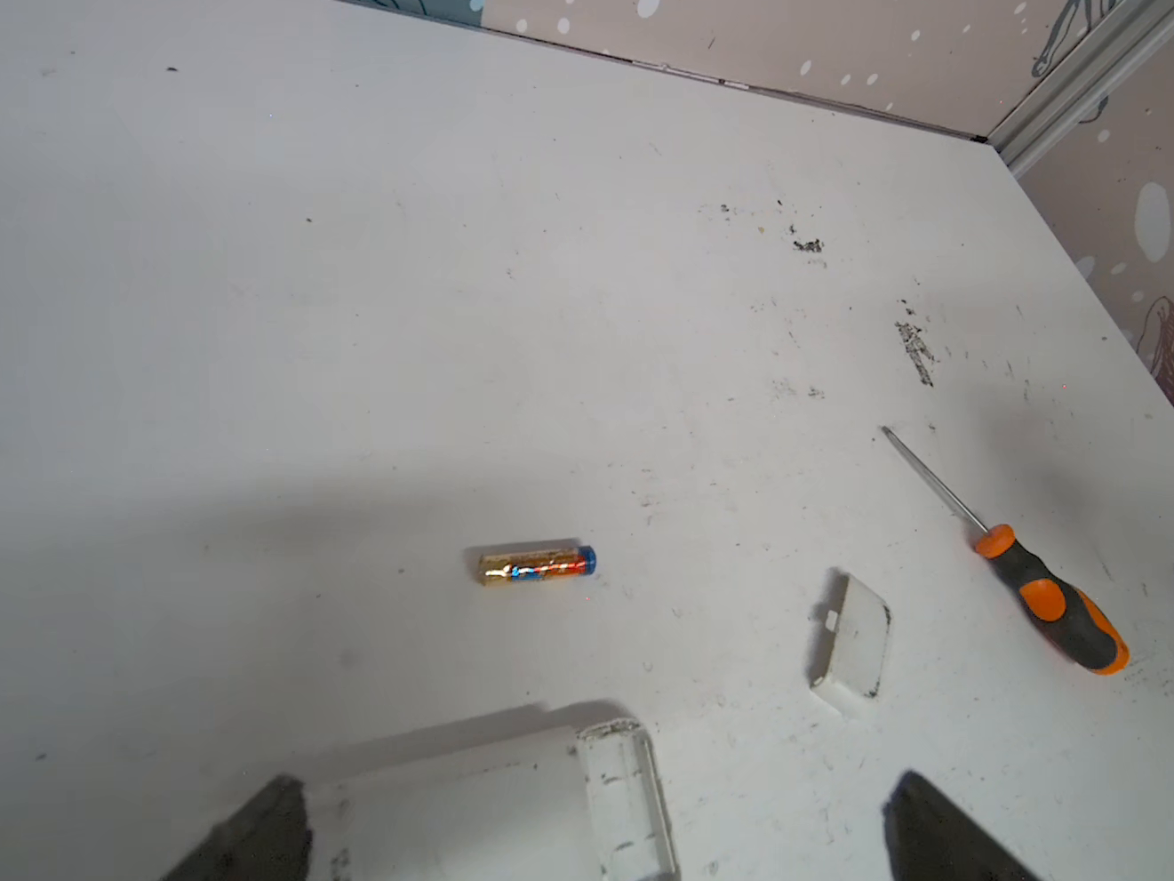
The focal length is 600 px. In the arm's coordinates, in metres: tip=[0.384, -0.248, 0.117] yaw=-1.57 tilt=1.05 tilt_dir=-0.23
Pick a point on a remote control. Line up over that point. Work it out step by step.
Remote control: pixel (483, 860)
Going straight down, the gripper lands at: (468, 822)
Error right in the image ≈ 0.005 m
Error up in the image ≈ -0.008 m
Image right, in the arm's axes = (cos(yaw), sin(yaw)) = (cos(-1.57), sin(-1.57)) = (0.001, -1.000)
Image up, in the arm's axes = (-sin(yaw), cos(yaw)) = (1.000, 0.001)
Move = error right × image right + error up × image up = 0.005 × (0.001, -1.000) + (-0.008) × (1.000, 0.001) = (-0.008, -0.005) m
New position = tip + move = (0.384, -0.248) + (-0.008, -0.005) = (0.376, -0.253) m
Distance to move = √((-0.008)² + (-0.005)²) = 0.009 m
Already lined up (within 0.02 m)? 0.009 < 0.02, so yes
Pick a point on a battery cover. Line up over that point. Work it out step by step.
Battery cover: pixel (851, 644)
Going straight down, the gripper lands at: (468, 822)
Error right in the image ≈ 0.155 m
Error up in the image ≈ 0.060 m
Image right, in the arm's axes = (cos(yaw), sin(yaw)) = (cos(-1.57), sin(-1.57)) = (0.001, -1.000)
Image up, in the arm's axes = (-sin(yaw), cos(yaw)) = (1.000, 0.001)
Move = error right × image right + error up × image up = 0.155 × (0.001, -1.000) + 0.060 × (1.000, 0.001) = (0.060, -0.155) m
New position = tip + move = (0.384, -0.248) + (0.060, -0.155) = (0.444, -0.403) m
Distance to move = √(0.060² + (-0.155)²) = 0.166 m
Already lined up (within 0.02 m)? 0.166 ≥ 0.02, so no
